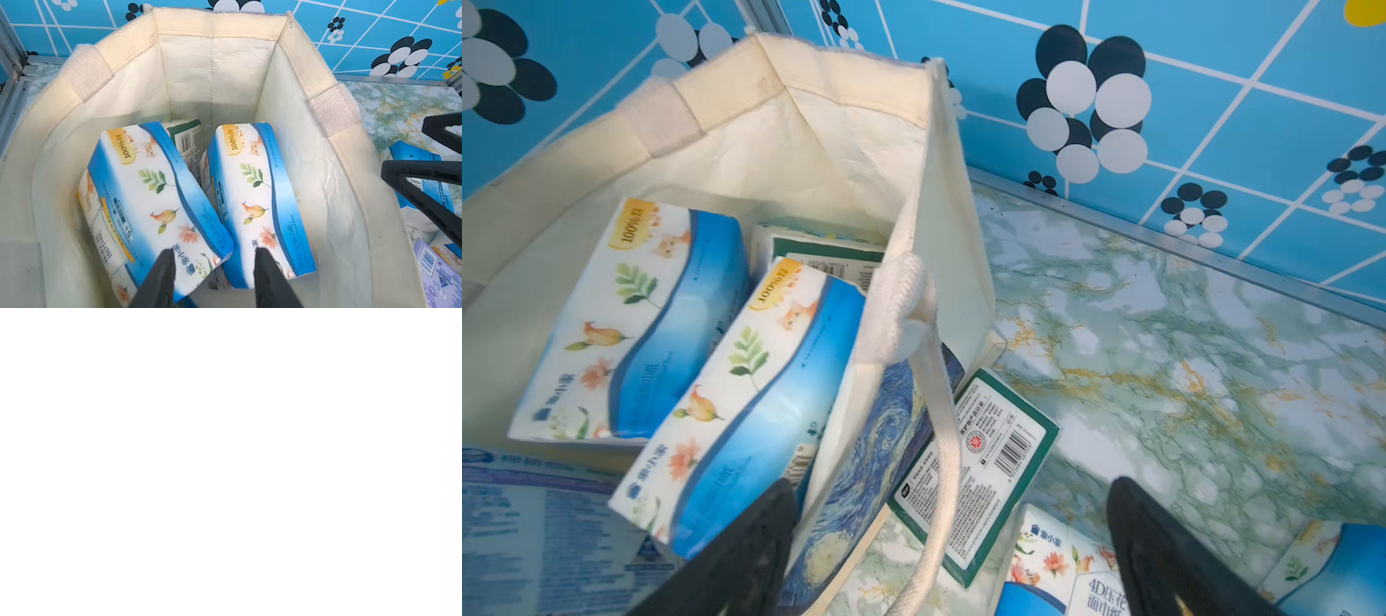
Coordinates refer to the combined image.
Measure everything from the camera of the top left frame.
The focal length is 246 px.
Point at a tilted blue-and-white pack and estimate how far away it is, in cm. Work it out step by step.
Location: (151, 197)
Endpoints: (97, 144), (190, 293)
Apparent size = √((190 − 97)² + (293 − 144)²) = 176 px
Real size ≈ 12.8 cm
Depth = focal length × real size ÷ apparent size = 246 × 12.8 ÷ 176 = 17.9 cm
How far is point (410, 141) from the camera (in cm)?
58.8
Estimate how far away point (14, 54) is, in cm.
51.5
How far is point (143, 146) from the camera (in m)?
0.219
